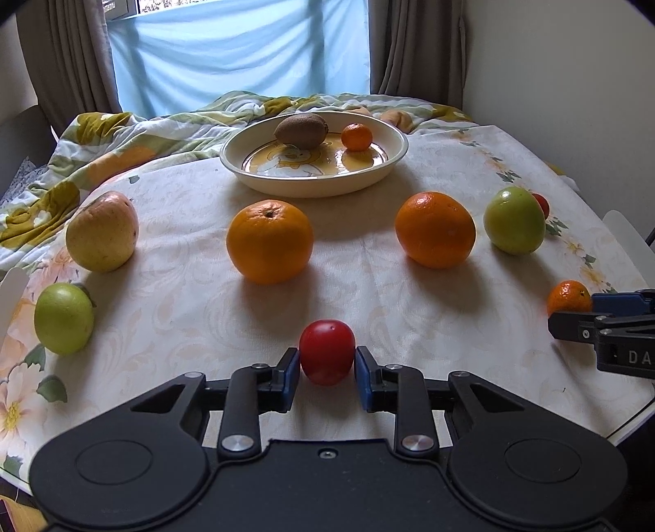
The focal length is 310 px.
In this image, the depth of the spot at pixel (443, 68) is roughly 108 cm.
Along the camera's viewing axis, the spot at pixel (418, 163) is 31 cm out.
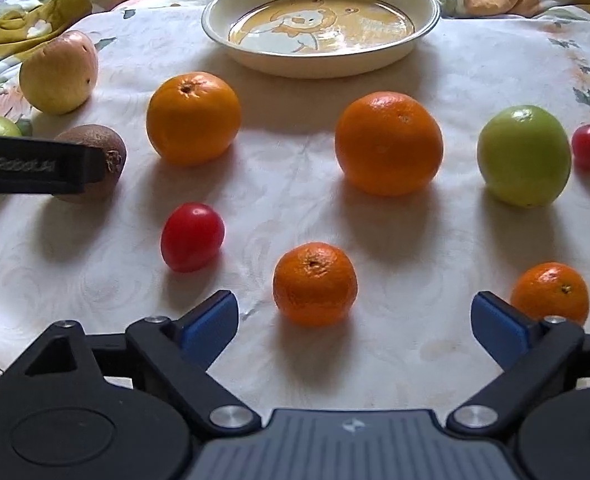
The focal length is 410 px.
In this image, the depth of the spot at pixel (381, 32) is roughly 31 cm.
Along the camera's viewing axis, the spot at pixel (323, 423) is 6 cm out.
